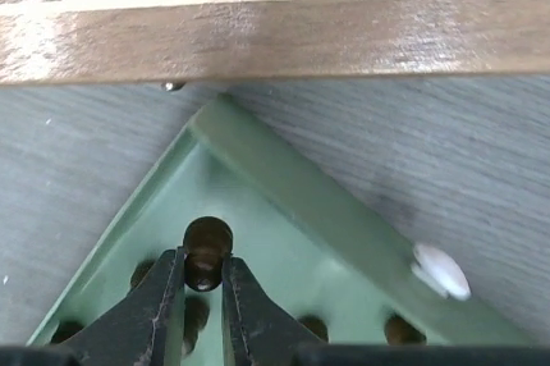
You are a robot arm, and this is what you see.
Need to know how long the small white nub located at (435,268) is before moving on. Round it.
About 0.02 meters.
I'm about to grab the small white nub located at (435,268). How wide is it? Round it.
About 0.01 meters.
